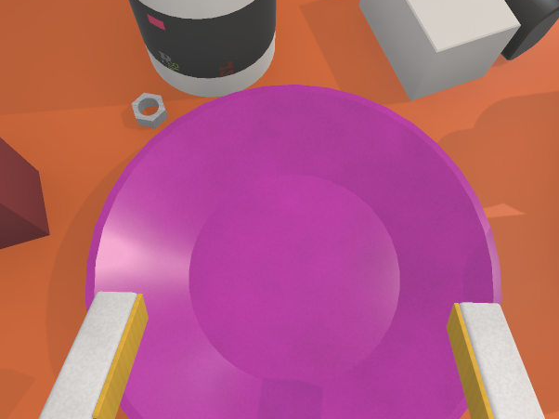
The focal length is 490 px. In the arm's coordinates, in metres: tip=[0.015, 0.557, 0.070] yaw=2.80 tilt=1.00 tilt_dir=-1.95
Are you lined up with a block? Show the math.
Block: pixel (437, 26)
Where the gripper would land if lowered straight down: (288, 327)
Gap right in the picture ≈ 0.054 m
Gap up in the picture ≈ 0.116 m
Picture right, in the arm's axes = (cos(yaw), sin(yaw)) = (cos(2.80), sin(2.80)) = (-0.942, 0.335)
Picture up, in the arm's axes = (-sin(yaw), cos(yaw)) = (-0.335, -0.942)
Move = gap right × picture right + gap up × picture up = 0.054 × (-0.942, 0.335) + 0.116 × (-0.335, -0.942) = (-0.090, -0.091) m
Target = tip + move = (0.015, 0.557) + (-0.090, -0.091) = (-0.075, 0.466) m
Distance to move = √((-0.090)² + (-0.091)²) = 0.128 m
Lined up (within 0.02 m)? 0.128 ≥ 0.02, so no
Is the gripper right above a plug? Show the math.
Plug: pixel (527, 8)
Where the gripper would land if lowered straight down: (288, 327)
Gap right in the picture ≈ 0.099 m
Gap up in the picture ≈ 0.135 m
Picture right, in the arm's axes = (cos(yaw), sin(yaw)) = (cos(2.80), sin(2.80)) = (-0.942, 0.335)
Picture up, in the arm's axes = (-sin(yaw), cos(yaw)) = (-0.335, -0.942)
Move = gap right × picture right + gap up × picture up = 0.099 × (-0.942, 0.335) + 0.135 × (-0.335, -0.942) = (-0.138, -0.094) m
Target = tip + move = (0.015, 0.557) + (-0.138, -0.094) = (-0.123, 0.463) m
Distance to move = √((-0.138)² + (-0.094)²) = 0.167 m
Lined up (within 0.02 m)? 0.167 ≥ 0.02, so no
